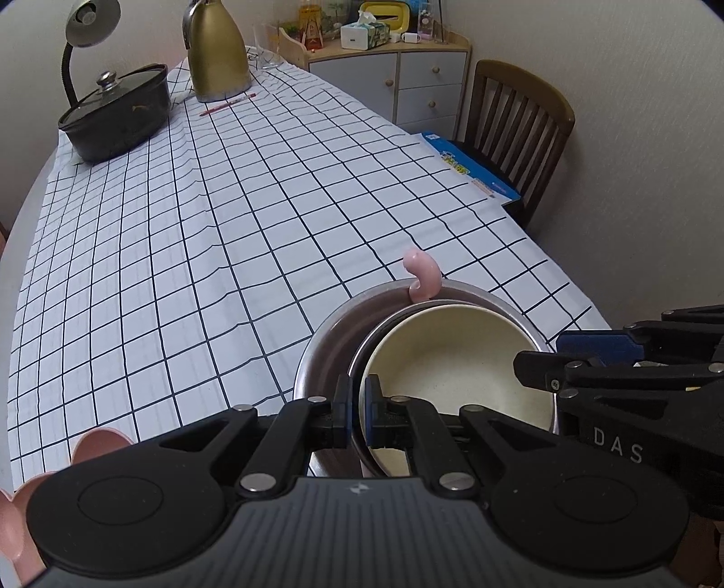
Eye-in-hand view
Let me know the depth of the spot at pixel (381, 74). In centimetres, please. About 84.0cm.
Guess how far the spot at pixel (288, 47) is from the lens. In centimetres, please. I'd say 72.4cm.
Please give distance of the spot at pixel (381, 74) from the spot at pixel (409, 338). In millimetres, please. Estimated: 958mm.
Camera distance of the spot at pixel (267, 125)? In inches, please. 20.7in.
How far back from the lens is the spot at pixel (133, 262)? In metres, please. The depth is 0.345m.
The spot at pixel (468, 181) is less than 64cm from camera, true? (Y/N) Y
